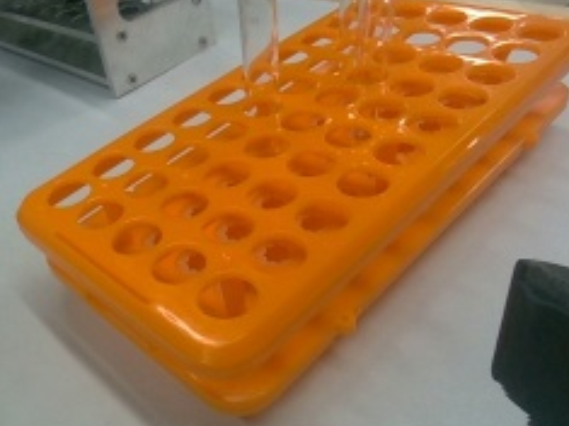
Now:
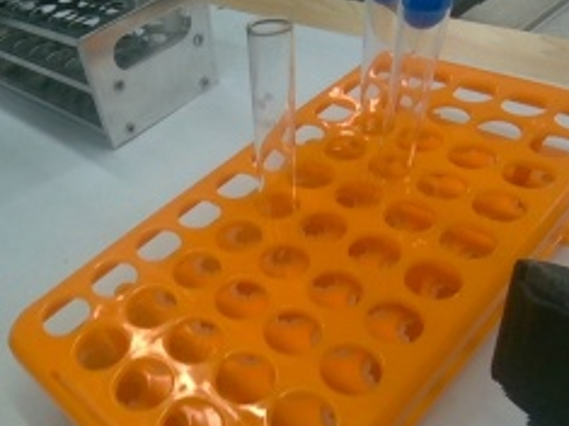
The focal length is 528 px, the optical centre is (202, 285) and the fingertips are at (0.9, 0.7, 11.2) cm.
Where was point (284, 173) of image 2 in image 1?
[270, 85]
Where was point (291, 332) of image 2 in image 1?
[271, 195]
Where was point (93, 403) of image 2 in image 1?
[91, 252]
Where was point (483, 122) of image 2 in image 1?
[452, 40]
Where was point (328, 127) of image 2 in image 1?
[311, 50]
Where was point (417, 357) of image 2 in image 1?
[382, 205]
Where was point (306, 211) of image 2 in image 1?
[288, 110]
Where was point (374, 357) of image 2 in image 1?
[343, 207]
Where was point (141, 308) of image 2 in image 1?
[137, 186]
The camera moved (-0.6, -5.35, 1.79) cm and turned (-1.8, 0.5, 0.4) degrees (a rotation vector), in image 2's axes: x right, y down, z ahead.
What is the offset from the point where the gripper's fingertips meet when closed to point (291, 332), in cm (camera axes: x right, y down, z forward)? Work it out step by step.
In image 1: (271, 195)
Lens distortion: small
Without the rotation = (271, 195) rotated by (1.8, -0.5, -0.4) degrees = (266, 177)
Disparity in y = 177 - 332 = -155 px
Pixels from centre = 177 - 285 = -108 px
Depth = (focal length * move down - pixels from centre * move ahead) / disparity = (528 * (-5.35) - (-108) * 1.79) / (-155) = (-2824.8 - (-193.32)) / (-155) = -2631.48 / (-155) = 17.0 cm
Right of the camera = (x - centre x) * depth / focal length = (291 - 202) * 17.0 / 528 = 2.9 cm
Down from the camera = (y - centre y) * depth / focal length = (332 - 285) * 17.0 / 528 = 1.5 cm
From the fingertips = (right, down, depth) - fingertips = (2.9, 1.5, 17.0) - (0.9, 0.7, 11.2) = (2.0, 0.8, 5.8) cm
Would closing now pinch that exact spot? no
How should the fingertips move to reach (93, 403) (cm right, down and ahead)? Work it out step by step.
In image 1: (91, 252)
Lens distortion: small
Without the rotation = (91, 252) rotated by (1.8, -0.5, -0.4) degrees = (86, 236)
Disparity in y = 236 - 403 = -167 px
Pixels from centre = 236 - 285 = -49 px
Depth = (focal length * move down - pixels from centre * move ahead) / disparity = (528 * (-5.35) - (-49) * 1.79) / (-167) = (-2824.8 - (-87.71)) / (-167) = -2737.09 / (-167) = 16.4 cm
Right of the camera = (x - centre x) * depth / focal length = (93 - 202) * 16.4 / 528 = -3.4 cm
Down from the camera = (y - centre y) * depth / focal length = (403 - 285) * 16.4 / 528 = 3.7 cm
From the fingertips = (right, down, depth) - fingertips = (-3.4, 3.7, 16.4) - (0.9, 0.7, 11.2) = (-4.3, 3.0, 5.2) cm
Would closing now pinch that exact spot? no
